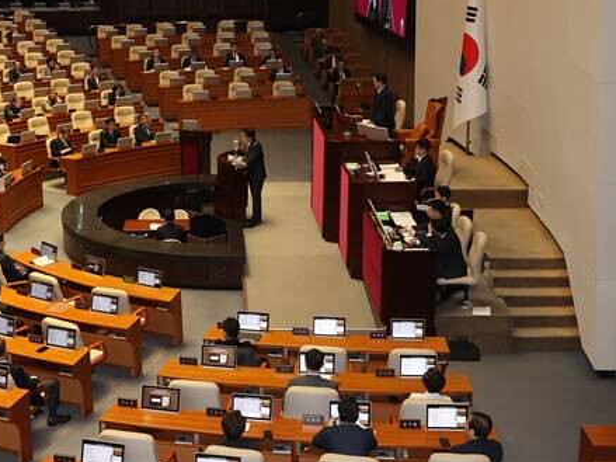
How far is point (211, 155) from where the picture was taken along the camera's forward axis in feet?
72.4

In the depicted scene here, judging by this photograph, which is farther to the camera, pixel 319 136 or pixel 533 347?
pixel 319 136

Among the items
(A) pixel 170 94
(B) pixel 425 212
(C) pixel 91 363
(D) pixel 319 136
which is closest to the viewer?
(C) pixel 91 363

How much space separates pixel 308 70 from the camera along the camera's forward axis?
30.1 meters

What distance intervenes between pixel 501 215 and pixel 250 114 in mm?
9341

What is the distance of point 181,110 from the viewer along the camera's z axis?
23416 millimetres

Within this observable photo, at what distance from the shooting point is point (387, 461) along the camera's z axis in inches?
377

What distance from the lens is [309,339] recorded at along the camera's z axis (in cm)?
1193

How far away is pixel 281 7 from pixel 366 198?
21.6m

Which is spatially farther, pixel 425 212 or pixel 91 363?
pixel 425 212

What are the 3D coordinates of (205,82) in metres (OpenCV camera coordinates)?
(-2.24, -3.24, 25.36)

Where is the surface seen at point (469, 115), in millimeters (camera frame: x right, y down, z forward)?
(2270, -1641, 17093)

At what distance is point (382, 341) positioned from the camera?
1207cm

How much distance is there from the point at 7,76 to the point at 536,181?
1329 cm

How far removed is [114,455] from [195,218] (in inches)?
346

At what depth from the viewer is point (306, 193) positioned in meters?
19.2

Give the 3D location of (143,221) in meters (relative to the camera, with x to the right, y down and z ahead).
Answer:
(-2.46, -0.15, 17.30)

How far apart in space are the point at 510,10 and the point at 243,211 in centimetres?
465

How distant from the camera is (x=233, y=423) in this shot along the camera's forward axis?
8701mm

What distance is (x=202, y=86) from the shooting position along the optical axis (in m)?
25.0

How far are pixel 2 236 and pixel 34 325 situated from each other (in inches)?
134

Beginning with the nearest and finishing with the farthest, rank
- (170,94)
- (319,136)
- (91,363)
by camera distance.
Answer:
1. (91,363)
2. (319,136)
3. (170,94)
